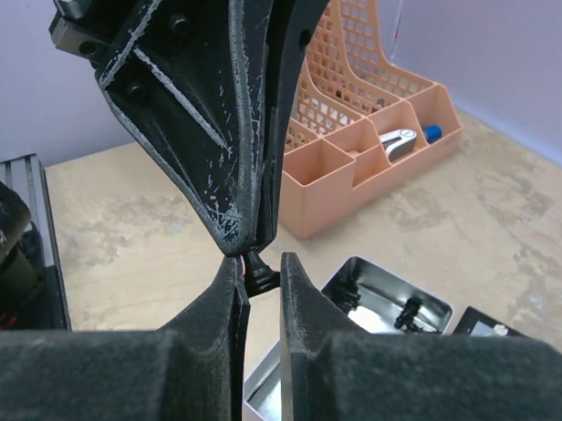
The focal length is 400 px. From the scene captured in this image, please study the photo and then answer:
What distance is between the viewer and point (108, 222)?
52.8 centimetres

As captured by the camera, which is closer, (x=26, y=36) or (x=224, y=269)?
(x=224, y=269)

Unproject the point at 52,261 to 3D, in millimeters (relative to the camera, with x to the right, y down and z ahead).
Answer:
(-281, 63, 474)

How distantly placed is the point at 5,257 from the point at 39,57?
0.34 meters

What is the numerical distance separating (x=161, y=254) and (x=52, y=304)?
130 mm

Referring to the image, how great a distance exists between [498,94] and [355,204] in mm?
373

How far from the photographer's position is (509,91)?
26.60 inches

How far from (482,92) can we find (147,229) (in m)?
0.62

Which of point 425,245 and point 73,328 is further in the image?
point 425,245

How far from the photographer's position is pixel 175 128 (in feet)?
0.47

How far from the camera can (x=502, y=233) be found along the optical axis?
50.9 cm

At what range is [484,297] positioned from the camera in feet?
1.44

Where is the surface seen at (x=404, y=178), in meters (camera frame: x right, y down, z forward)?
(0.178, -0.047, 0.581)

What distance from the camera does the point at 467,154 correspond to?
635 millimetres

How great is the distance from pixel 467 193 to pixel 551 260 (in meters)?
0.14

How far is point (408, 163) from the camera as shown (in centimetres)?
56.7

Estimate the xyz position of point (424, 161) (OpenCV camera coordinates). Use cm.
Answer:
(21.1, -7.2, 59.2)

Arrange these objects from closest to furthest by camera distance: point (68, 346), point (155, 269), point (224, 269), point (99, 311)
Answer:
point (68, 346), point (224, 269), point (99, 311), point (155, 269)

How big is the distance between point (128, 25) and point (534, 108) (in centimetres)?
69.5

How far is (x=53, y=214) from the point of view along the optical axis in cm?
54.2

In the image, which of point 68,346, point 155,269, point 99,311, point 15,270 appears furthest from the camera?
point 155,269

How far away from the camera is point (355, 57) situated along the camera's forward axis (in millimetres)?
680

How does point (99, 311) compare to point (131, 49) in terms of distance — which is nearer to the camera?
point (131, 49)
